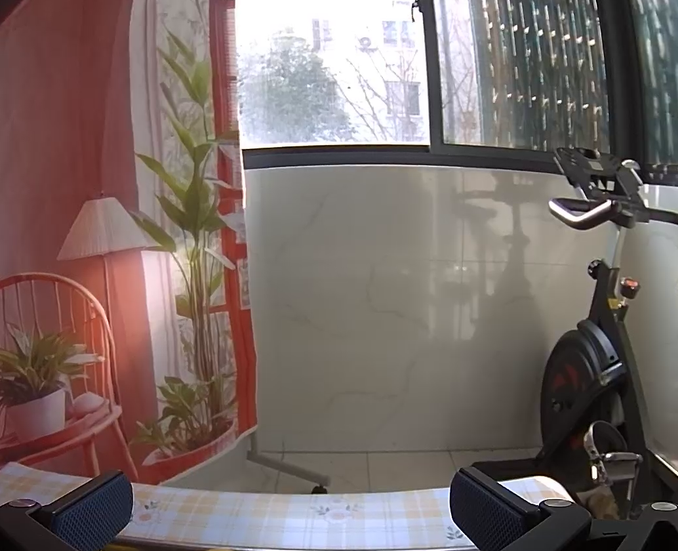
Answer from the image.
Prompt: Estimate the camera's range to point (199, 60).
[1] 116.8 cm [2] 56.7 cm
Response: 1

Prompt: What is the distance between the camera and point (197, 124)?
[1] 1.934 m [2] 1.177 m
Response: 2

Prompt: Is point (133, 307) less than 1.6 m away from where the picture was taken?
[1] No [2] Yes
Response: 2

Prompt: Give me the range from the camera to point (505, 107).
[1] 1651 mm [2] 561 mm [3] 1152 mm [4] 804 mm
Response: 1

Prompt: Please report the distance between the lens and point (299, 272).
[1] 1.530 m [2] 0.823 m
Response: 1

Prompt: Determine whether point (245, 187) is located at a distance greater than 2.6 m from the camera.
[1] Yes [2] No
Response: 2

